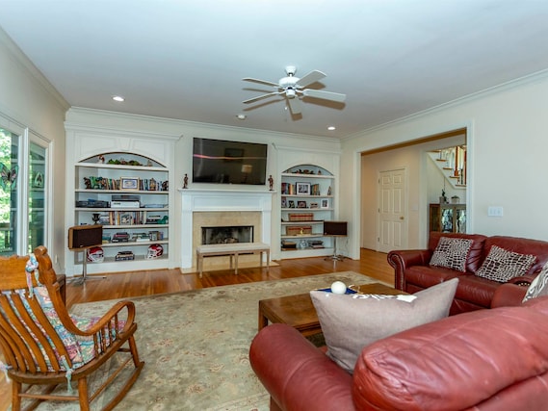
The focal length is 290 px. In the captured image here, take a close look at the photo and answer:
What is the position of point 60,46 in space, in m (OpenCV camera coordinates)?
(-1.96, -1.46, 2.79)

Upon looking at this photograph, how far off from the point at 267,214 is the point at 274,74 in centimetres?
308

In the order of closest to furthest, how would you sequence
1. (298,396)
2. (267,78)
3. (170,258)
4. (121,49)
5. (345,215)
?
(298,396), (121,49), (267,78), (170,258), (345,215)

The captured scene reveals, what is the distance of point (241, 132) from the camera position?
5679mm

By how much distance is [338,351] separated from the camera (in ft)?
3.50

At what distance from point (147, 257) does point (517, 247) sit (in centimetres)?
527

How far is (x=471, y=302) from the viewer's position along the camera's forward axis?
2.73m

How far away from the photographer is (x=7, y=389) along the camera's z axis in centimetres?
200

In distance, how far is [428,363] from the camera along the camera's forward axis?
637mm

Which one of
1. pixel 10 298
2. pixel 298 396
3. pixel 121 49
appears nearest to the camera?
pixel 298 396

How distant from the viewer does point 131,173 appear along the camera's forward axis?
5.36 meters

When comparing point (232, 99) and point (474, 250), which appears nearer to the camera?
point (474, 250)

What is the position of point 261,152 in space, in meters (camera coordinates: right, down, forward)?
(-0.23, -1.03, 5.70)

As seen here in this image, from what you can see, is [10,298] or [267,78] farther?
[267,78]

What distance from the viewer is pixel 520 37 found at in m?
2.39

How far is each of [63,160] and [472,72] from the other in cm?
556

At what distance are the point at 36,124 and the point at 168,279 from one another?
2564 millimetres

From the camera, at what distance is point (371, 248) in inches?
302

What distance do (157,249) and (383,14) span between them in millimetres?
4750

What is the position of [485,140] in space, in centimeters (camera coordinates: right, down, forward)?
(270, -83, 361)

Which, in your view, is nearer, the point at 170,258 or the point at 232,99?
the point at 232,99

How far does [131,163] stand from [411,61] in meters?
4.45

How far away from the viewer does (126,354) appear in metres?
2.36
